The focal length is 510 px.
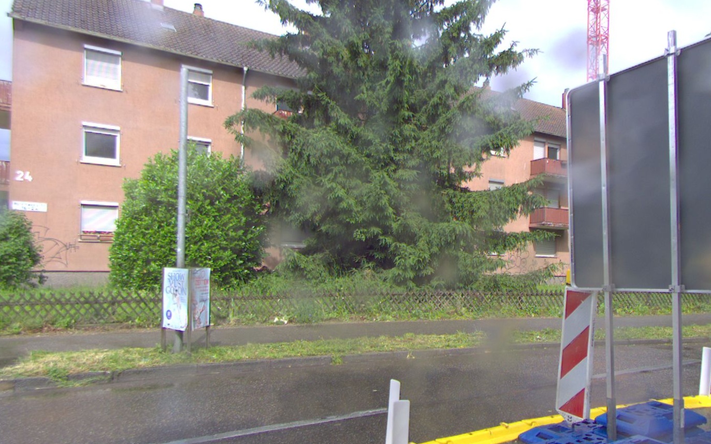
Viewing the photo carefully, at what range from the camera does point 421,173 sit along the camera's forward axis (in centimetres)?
1584

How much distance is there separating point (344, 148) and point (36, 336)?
27.8 feet

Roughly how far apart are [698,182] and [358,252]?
13952 millimetres

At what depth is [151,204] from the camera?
15682mm

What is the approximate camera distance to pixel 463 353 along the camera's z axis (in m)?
8.62

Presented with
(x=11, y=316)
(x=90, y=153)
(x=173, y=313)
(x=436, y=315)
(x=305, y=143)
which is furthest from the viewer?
(x=90, y=153)

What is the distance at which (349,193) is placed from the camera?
1443 centimetres

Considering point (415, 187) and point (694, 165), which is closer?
point (694, 165)

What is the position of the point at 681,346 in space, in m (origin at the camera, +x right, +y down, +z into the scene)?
(2.01, 0.74, 3.04)

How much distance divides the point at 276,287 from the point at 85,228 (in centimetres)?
1079

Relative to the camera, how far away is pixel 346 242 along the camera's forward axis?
16577 mm

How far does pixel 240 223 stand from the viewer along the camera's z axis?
52.6 ft

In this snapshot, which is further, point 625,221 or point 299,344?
point 299,344

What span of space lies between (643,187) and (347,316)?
28.5ft

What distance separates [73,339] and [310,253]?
29.4ft

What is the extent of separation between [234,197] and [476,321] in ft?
27.5

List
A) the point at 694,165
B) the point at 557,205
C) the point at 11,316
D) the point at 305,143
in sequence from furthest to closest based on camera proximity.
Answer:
1. the point at 557,205
2. the point at 305,143
3. the point at 11,316
4. the point at 694,165

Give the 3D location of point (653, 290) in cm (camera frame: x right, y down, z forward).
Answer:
(227, 50, 378)

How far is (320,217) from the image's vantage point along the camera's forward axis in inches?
605

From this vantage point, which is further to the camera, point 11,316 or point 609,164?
point 11,316

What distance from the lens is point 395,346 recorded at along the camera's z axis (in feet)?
26.9

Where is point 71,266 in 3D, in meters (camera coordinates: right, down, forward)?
(-10.28, 1.55, 18.81)

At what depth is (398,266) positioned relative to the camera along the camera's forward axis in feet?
43.5
